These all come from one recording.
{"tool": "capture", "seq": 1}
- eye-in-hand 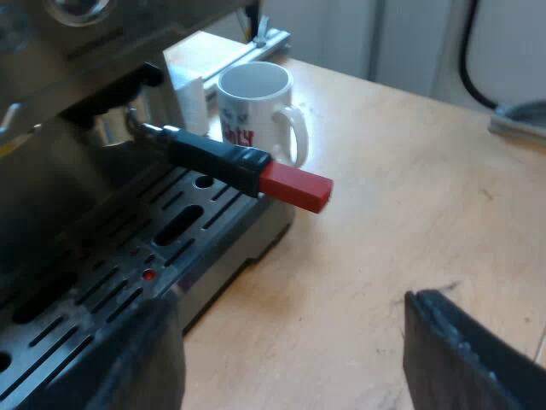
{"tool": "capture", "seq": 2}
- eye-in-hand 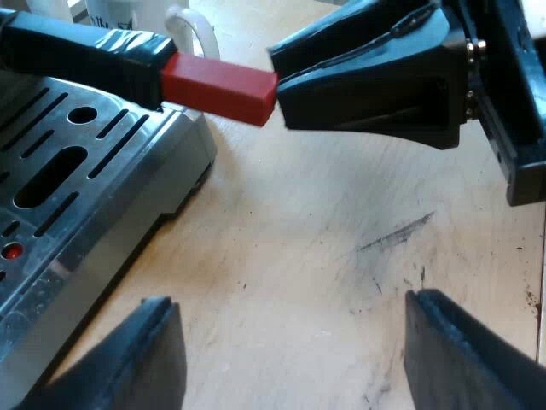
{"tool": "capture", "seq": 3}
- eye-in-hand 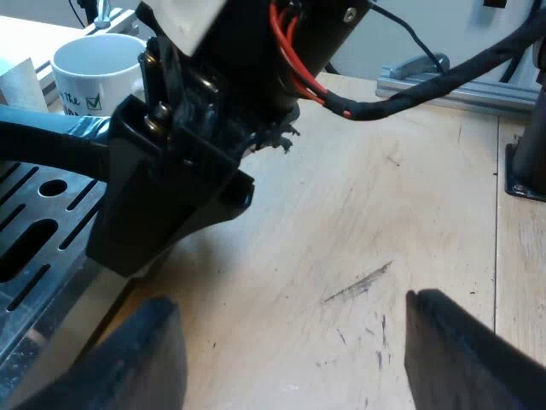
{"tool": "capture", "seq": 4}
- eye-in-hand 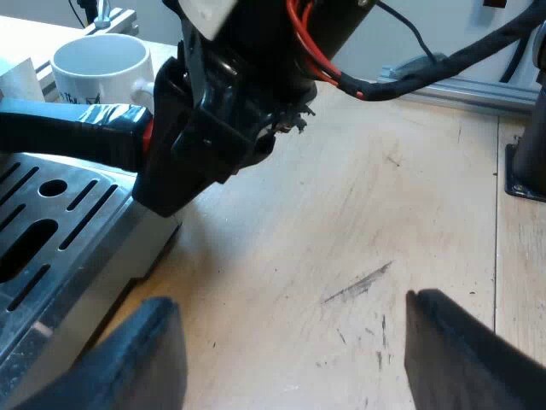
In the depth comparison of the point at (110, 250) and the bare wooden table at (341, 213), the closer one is the point at (110, 250).
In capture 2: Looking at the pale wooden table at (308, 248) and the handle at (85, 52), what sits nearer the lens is the handle.
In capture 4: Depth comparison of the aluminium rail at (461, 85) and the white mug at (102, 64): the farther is the aluminium rail.
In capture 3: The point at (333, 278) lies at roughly 38.5 centimeters from the camera.
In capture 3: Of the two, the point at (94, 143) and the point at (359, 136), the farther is the point at (359, 136).
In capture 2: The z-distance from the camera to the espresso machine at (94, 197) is 29.5 centimeters.
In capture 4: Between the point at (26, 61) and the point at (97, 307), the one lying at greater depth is the point at (26, 61).
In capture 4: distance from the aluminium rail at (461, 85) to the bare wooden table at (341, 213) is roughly 23.7 centimeters
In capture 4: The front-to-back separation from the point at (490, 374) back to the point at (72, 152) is 16.5 centimeters.
